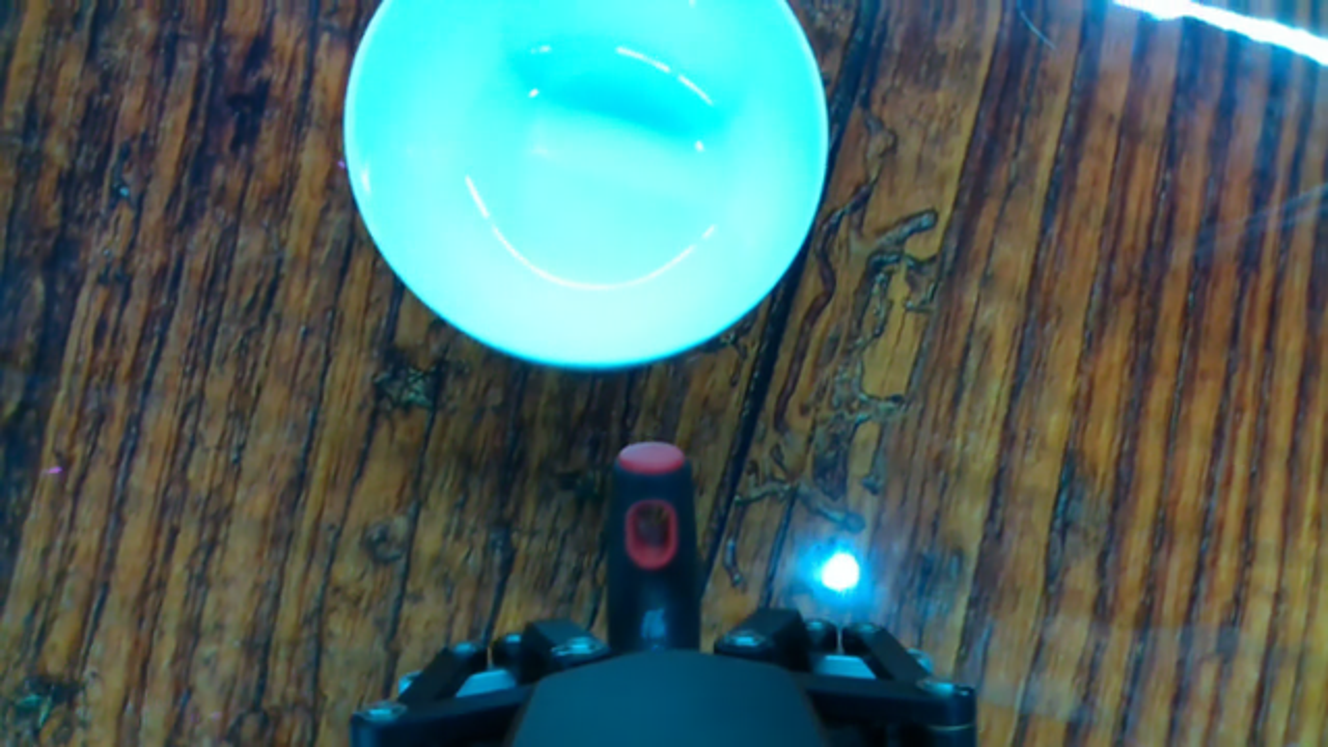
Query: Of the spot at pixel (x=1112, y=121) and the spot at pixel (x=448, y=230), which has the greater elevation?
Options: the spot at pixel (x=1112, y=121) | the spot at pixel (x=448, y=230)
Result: the spot at pixel (x=448, y=230)
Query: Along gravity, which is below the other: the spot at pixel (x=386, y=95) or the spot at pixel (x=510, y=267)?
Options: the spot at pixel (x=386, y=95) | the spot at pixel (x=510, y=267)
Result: the spot at pixel (x=510, y=267)
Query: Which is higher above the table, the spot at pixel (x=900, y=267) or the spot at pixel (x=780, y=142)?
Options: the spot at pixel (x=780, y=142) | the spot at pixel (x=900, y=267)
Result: the spot at pixel (x=780, y=142)
